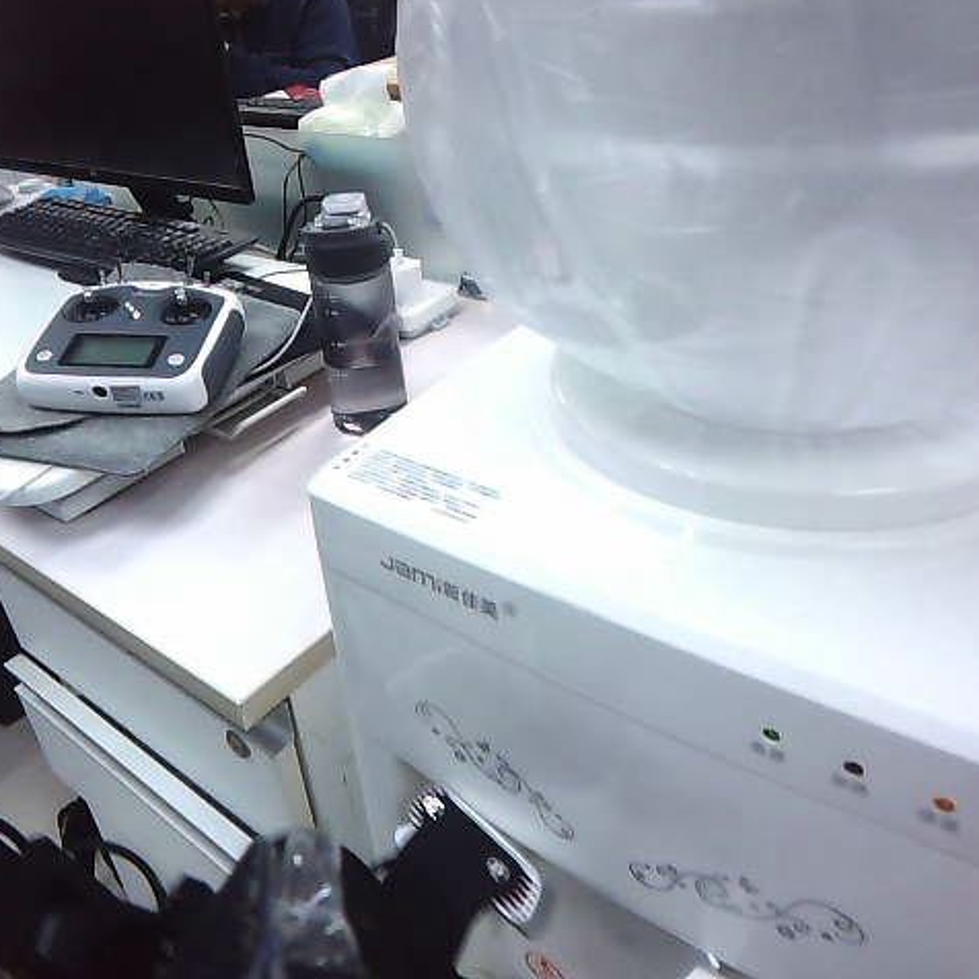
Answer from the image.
Is the dispenser @ (615, 673) at a distance of less than 50 cm from the tips of the gripper fingers?
a. Yes
b. No
a
